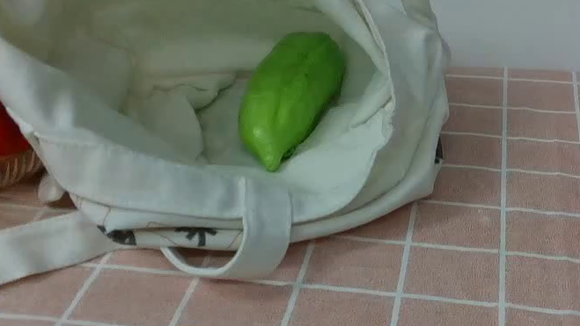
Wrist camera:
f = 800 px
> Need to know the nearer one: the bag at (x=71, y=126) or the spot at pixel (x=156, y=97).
bag at (x=71, y=126)
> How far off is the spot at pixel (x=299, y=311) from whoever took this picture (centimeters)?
36.2
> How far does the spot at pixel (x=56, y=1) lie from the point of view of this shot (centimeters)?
38.8
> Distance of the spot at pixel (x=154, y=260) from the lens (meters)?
0.400
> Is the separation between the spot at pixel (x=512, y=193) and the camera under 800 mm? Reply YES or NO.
YES
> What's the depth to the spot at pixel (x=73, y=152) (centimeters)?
36.5
